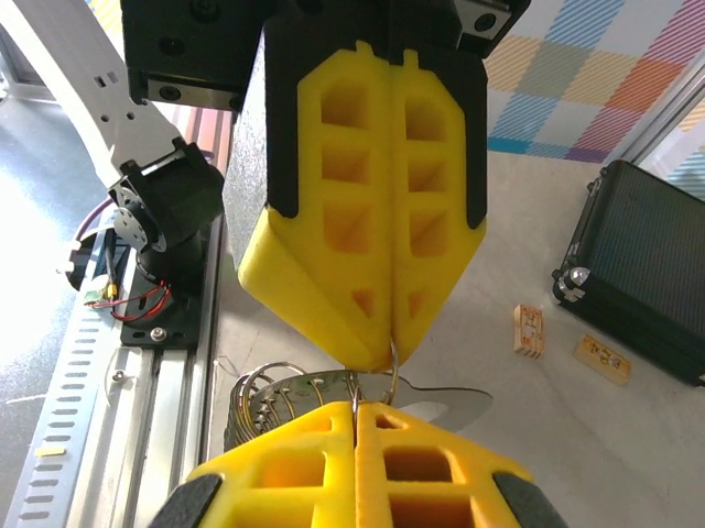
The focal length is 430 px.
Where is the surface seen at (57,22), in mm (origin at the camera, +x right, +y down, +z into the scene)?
(-210, -176, 311)

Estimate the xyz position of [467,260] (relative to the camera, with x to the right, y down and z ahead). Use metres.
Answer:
(0.026, -0.001, 0.094)

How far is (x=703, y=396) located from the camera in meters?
0.51

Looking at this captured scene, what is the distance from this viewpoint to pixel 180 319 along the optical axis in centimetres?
42.4

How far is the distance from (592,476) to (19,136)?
749mm

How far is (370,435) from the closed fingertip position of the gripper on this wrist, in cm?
1.9

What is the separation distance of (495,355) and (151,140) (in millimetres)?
406

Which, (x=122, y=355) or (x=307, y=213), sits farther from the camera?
(x=122, y=355)

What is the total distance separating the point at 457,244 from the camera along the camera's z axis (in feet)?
0.30

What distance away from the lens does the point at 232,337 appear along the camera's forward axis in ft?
1.43

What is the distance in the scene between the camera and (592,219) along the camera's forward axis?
573 mm

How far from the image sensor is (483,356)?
18.88 inches

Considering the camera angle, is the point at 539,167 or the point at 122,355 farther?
the point at 539,167

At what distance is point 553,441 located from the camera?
43.7 cm

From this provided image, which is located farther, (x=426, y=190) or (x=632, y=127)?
(x=632, y=127)

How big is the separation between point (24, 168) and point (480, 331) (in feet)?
1.85

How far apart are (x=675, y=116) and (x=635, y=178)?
8.47 inches

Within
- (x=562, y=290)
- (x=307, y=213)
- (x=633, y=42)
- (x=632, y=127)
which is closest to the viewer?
(x=307, y=213)

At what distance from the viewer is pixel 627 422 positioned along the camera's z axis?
0.47 m

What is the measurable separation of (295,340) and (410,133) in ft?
1.22

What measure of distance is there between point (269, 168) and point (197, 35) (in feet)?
0.15

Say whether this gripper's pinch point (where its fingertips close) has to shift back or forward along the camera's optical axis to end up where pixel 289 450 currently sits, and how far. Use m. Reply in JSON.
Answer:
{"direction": "back", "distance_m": 0.021}

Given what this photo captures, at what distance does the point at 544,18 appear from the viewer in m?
0.60

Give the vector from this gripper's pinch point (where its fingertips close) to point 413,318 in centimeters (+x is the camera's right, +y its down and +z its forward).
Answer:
(1.2, -2.4, -0.4)

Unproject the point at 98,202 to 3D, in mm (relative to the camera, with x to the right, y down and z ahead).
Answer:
(-287, -72, 495)

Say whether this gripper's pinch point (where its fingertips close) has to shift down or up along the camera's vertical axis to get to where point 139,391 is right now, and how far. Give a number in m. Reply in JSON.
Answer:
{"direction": "down", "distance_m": 0.078}

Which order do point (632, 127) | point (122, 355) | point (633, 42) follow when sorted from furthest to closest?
1. point (632, 127)
2. point (633, 42)
3. point (122, 355)
